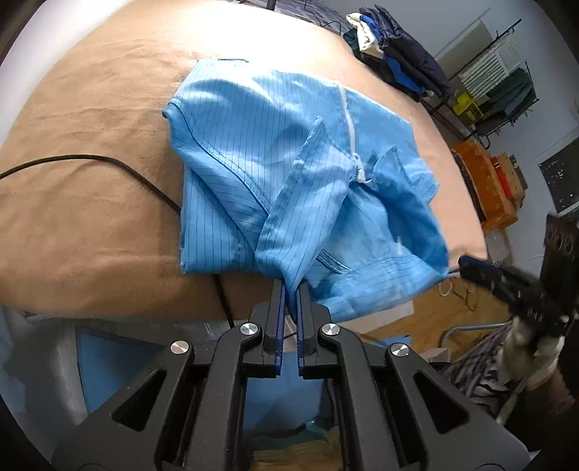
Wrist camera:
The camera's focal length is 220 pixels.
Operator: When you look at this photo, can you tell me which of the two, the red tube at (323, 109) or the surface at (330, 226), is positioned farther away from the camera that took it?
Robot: not found
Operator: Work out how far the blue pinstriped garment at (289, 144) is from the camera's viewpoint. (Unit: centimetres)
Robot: about 18.5 centimetres
